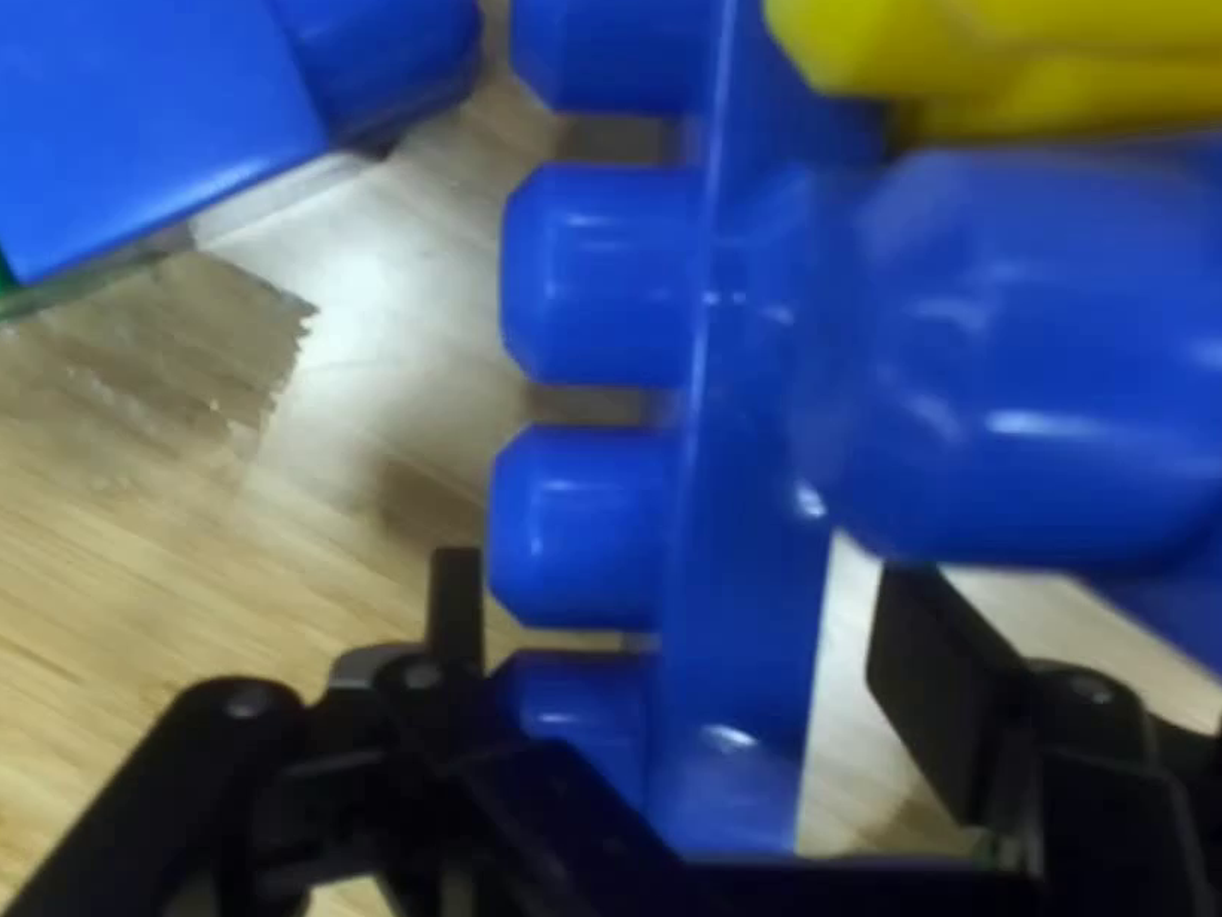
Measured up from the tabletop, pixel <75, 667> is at 0.000 m.
